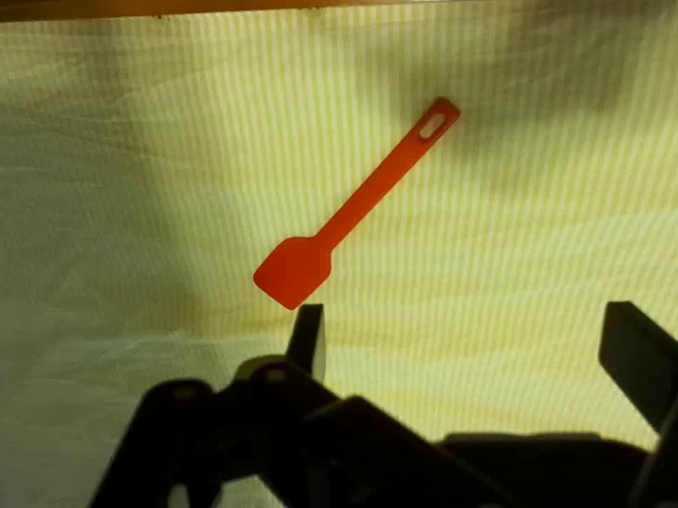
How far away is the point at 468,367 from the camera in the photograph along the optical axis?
501 millimetres

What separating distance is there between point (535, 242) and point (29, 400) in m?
0.672

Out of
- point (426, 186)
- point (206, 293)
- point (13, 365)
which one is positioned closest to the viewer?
point (426, 186)

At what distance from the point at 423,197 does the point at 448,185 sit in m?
0.022

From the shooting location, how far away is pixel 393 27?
35.5cm

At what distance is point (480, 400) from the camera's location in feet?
1.710

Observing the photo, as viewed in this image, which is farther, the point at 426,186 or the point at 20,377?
the point at 20,377

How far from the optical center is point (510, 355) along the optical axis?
47.9 centimetres

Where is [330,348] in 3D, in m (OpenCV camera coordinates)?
(-0.008, 0.098, 0.532)

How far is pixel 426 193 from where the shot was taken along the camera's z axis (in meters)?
0.414

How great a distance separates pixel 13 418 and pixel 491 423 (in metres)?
0.644

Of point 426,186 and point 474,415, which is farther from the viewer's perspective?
point 474,415

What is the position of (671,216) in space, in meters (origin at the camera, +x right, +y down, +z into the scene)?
(0.248, -0.028, 0.373)

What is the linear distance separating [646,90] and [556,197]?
0.093 metres

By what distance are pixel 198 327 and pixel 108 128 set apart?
0.218 m

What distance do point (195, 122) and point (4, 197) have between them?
0.235 m

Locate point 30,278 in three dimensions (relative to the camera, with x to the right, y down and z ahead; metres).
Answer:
(-0.333, 0.026, 0.581)

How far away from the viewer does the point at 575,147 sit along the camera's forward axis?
366 millimetres

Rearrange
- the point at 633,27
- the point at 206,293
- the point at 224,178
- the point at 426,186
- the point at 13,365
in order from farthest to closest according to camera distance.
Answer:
the point at 13,365 > the point at 206,293 > the point at 224,178 > the point at 426,186 > the point at 633,27

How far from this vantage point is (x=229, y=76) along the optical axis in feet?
1.324

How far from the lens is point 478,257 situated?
1.419 feet

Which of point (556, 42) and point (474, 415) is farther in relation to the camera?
point (474, 415)

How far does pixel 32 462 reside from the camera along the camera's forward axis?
79.9 centimetres
